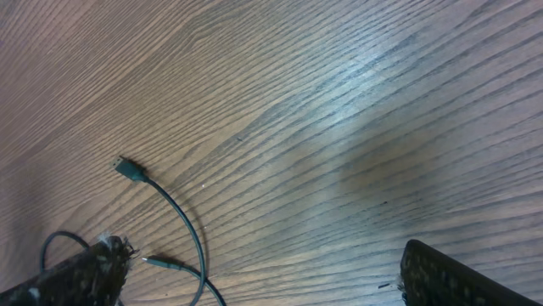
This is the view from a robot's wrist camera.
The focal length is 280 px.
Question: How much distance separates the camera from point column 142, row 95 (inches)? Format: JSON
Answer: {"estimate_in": 10.6}

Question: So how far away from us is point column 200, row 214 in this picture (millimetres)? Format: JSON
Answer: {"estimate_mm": 258}

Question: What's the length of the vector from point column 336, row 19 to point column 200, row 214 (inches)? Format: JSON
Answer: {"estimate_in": 7.9}

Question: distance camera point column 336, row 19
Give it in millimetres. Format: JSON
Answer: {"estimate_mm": 200}

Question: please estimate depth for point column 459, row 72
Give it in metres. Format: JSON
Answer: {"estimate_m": 0.176}

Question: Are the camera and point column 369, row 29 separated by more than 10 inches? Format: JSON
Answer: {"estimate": false}

